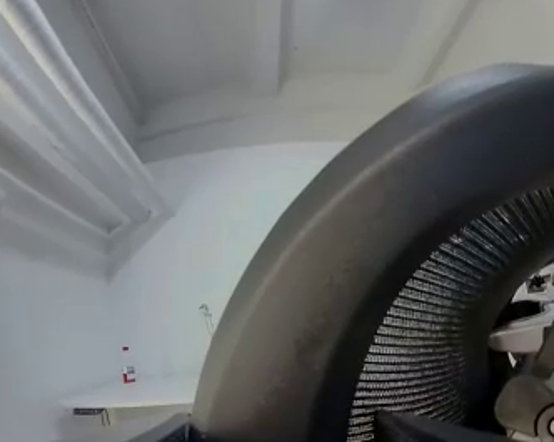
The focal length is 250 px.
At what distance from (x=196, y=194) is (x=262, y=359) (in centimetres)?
191.1

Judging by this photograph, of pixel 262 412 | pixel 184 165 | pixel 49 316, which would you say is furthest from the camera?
pixel 184 165

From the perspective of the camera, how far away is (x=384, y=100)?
2.500 metres

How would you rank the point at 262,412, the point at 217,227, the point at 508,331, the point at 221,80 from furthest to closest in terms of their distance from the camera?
the point at 221,80
the point at 217,227
the point at 508,331
the point at 262,412

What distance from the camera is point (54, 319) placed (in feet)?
3.237

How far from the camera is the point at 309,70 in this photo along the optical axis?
245.2 centimetres

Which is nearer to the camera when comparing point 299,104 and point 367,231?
point 367,231

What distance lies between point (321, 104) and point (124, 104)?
1.740 metres

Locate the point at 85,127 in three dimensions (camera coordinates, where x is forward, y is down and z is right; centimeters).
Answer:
(95.5, -44.2, -79.6)

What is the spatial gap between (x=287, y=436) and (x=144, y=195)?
68.27 inches

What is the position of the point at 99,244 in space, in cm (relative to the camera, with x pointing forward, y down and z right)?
(160.6, 10.3, -126.5)

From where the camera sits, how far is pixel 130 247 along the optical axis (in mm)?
1695

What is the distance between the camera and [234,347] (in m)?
0.076

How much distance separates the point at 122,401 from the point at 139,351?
0.666 meters

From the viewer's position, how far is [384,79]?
8.679 feet

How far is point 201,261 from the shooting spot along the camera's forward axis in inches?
65.25

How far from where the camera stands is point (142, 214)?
1.729 m

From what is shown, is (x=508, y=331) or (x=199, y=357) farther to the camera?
(x=199, y=357)

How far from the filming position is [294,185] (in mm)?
1912

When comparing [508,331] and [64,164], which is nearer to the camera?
[508,331]

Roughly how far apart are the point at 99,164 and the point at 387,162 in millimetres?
1474

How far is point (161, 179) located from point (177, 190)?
0.195 metres

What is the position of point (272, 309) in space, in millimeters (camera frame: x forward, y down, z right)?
(77, 28, -1)
